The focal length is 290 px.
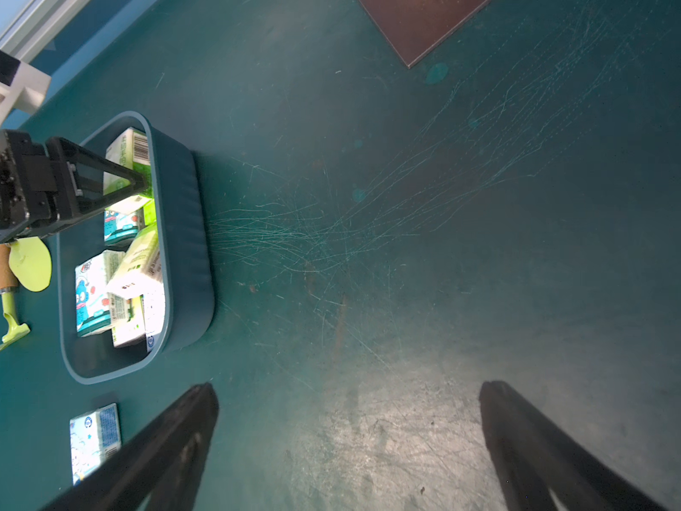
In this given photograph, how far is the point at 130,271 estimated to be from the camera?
28.5cm

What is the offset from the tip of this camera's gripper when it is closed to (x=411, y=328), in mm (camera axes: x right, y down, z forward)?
(58, 8, 138)

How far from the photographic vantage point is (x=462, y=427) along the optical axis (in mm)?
217

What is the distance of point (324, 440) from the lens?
253 mm

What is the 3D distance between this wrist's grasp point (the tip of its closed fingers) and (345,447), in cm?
18.0

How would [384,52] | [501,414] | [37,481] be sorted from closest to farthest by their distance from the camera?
[501,414], [384,52], [37,481]

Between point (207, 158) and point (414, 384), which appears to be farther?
point (207, 158)

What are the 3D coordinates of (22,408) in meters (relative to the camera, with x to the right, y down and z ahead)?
(-0.468, 0.209, 0.431)

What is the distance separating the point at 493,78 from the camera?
0.751ft

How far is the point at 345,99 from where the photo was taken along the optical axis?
0.910 ft

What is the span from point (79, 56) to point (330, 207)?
51.6 cm

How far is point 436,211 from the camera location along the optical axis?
23.7 centimetres

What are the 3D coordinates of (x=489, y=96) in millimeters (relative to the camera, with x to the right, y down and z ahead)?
(122, -121, 228)

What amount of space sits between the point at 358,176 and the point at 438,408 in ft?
0.630

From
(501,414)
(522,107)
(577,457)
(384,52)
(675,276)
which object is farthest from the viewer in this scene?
(384,52)

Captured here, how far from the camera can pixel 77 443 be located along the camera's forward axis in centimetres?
33.9

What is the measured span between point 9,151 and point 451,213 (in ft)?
1.155

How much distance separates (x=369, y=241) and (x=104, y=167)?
0.864ft

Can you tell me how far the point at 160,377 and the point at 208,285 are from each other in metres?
0.123

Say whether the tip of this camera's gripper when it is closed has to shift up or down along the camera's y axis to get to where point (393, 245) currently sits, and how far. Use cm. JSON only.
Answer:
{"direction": "up", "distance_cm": 5.5}

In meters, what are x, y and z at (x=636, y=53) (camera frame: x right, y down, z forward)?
(0.208, -0.132, 0.195)

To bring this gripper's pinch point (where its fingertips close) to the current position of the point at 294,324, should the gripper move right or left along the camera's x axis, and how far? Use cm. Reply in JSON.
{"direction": "left", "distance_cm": 4.5}

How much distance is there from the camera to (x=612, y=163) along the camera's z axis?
19.5 centimetres

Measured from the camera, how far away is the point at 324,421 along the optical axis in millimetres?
255

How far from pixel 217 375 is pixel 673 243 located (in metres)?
0.382

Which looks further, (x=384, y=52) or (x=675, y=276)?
(x=384, y=52)

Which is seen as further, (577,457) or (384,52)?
(384,52)
